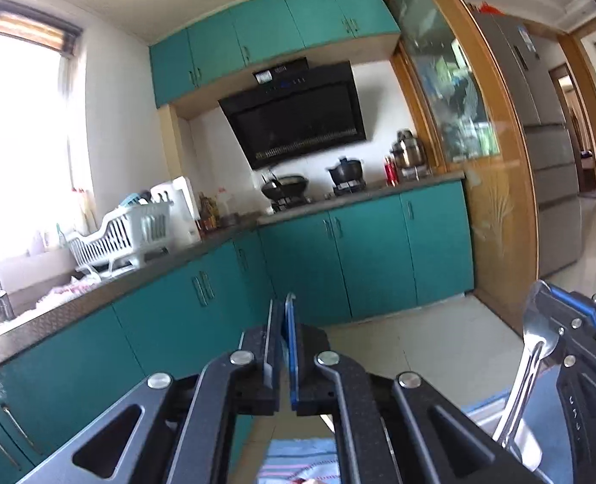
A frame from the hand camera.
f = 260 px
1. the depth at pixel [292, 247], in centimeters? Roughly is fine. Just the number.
153
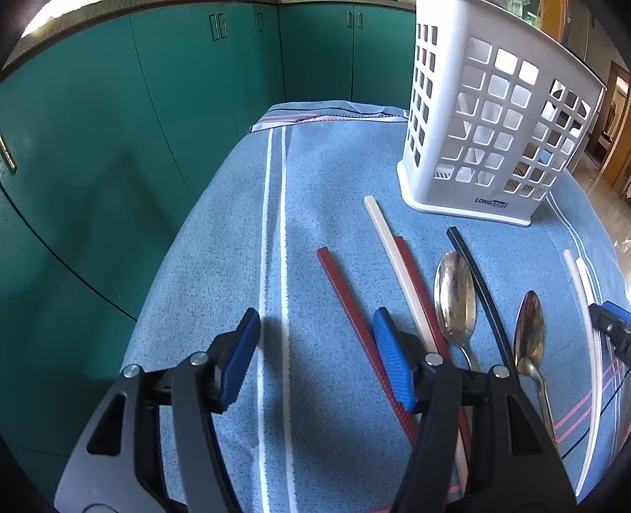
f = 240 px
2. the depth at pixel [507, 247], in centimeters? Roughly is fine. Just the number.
15
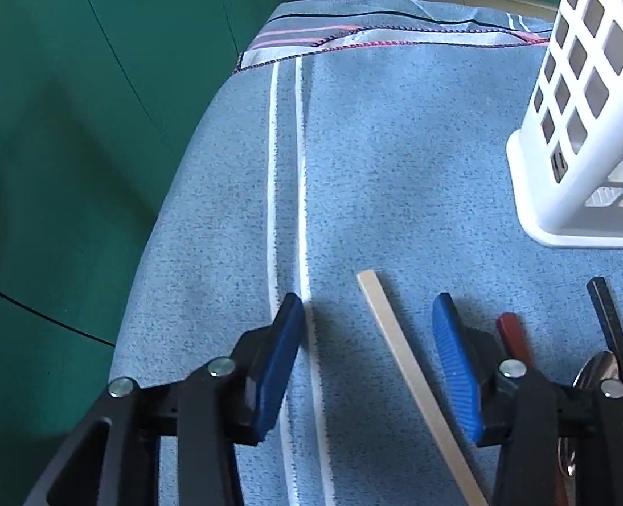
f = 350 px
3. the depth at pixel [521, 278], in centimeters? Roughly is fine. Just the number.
12
